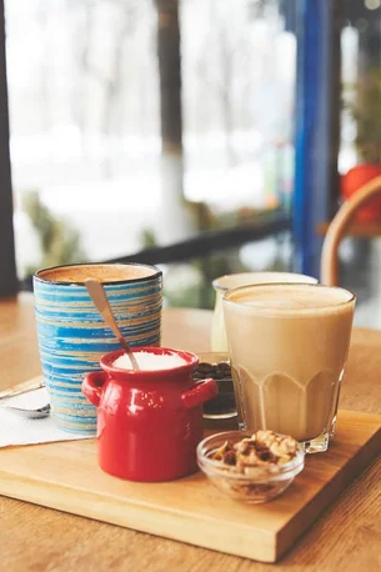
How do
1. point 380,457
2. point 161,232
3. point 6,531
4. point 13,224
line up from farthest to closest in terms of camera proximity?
point 161,232 → point 13,224 → point 380,457 → point 6,531

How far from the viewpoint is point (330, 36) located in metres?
3.25

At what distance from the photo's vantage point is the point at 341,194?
3.46 meters

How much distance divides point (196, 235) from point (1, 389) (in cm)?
199

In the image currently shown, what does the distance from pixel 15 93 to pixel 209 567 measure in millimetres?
1813

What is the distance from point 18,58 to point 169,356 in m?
1.65

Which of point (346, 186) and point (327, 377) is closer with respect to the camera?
point (327, 377)

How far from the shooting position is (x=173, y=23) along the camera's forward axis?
2691mm

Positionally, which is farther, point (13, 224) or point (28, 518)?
point (13, 224)

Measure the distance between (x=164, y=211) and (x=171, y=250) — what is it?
0.46 feet

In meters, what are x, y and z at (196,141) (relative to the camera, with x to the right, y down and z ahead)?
(0.02, -0.53, 2.85)

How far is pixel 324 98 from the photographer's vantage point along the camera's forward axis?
3.28m

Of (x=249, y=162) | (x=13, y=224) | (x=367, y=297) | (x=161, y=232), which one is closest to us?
(x=13, y=224)

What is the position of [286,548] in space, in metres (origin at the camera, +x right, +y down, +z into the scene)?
(0.07, 0.19, 0.56)

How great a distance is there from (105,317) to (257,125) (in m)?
2.70

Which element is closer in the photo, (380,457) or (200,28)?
(380,457)

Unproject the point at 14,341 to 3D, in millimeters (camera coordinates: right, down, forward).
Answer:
(-280, 88, 1225)

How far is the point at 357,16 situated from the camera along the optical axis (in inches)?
141

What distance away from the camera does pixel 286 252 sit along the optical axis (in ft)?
11.7

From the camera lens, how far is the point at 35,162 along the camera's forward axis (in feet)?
7.29

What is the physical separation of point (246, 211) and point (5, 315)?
1947 mm

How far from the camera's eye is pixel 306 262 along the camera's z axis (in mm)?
3535

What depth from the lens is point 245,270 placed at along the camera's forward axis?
321cm
